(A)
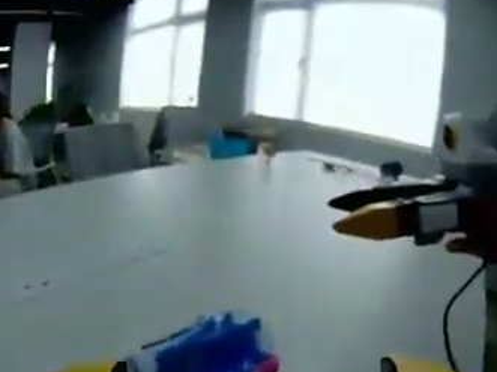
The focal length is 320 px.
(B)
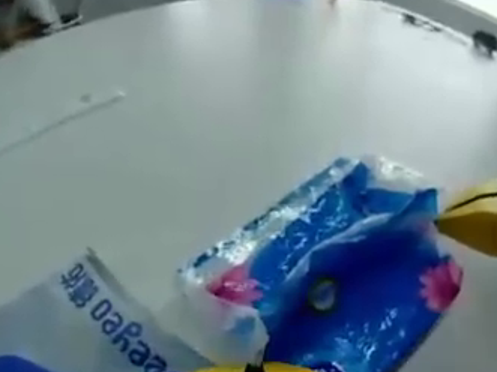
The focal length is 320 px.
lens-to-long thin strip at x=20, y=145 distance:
0.268m.
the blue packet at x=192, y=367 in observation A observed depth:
0.271m.
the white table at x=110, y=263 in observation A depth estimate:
0.509m.
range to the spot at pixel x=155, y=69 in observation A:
3.735m.
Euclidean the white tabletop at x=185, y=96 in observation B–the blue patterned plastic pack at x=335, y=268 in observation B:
0.261m.
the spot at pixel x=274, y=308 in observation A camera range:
0.435m.
